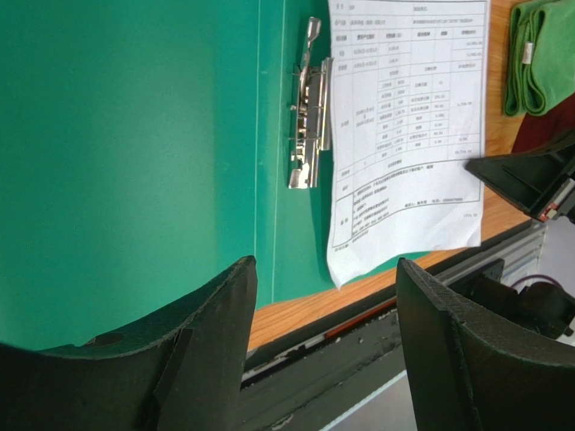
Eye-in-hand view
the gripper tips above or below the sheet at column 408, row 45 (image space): Below
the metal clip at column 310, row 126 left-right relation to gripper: Left
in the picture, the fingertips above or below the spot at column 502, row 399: Above
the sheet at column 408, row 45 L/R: Right
